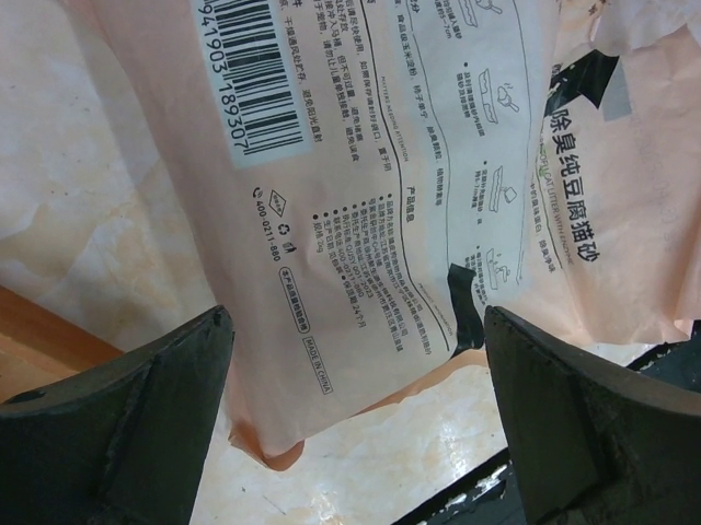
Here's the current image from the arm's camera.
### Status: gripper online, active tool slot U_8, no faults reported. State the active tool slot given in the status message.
U_8

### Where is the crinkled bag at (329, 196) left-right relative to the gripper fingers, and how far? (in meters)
0.012 m to the left

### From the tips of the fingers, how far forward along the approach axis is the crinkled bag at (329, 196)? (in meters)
0.051 m

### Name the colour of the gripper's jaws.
Black or dark grey

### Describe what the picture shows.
Two dark gripper jaws are in front of pale pink plastic packages with Chinese text, lying on a light, marbled surface.

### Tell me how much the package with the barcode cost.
I can't tell its price from the photo.

